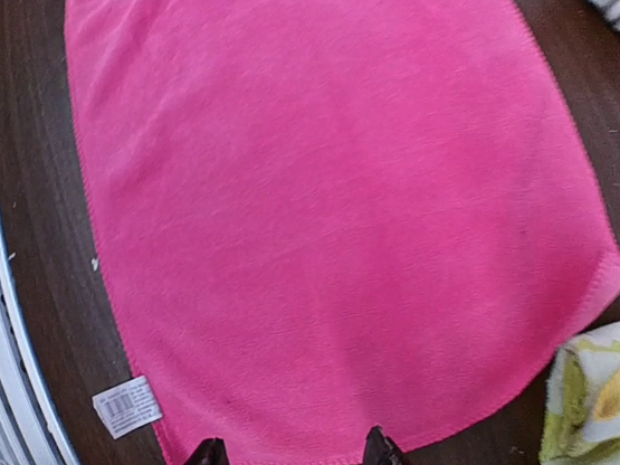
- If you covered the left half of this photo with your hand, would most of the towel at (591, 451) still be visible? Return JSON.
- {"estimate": "yes"}
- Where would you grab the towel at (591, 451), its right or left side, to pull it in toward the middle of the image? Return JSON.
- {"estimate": "left"}
